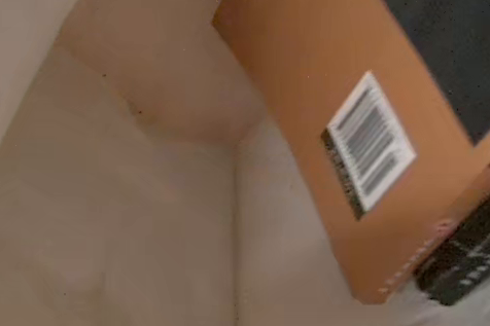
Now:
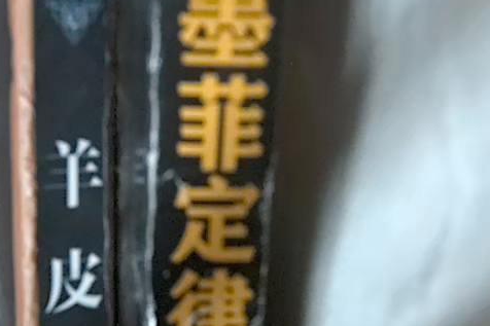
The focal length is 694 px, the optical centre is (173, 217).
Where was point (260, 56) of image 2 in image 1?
out of view
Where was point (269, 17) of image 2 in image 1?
out of view
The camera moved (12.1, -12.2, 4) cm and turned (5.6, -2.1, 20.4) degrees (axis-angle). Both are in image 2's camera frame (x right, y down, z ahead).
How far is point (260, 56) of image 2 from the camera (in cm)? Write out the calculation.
Match in image 1: out of view, so can't triangulate
Depth by eye: about 6.8 cm
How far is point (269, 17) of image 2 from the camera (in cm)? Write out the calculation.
Match in image 1: out of view, so can't triangulate
Depth by eye: about 6.7 cm
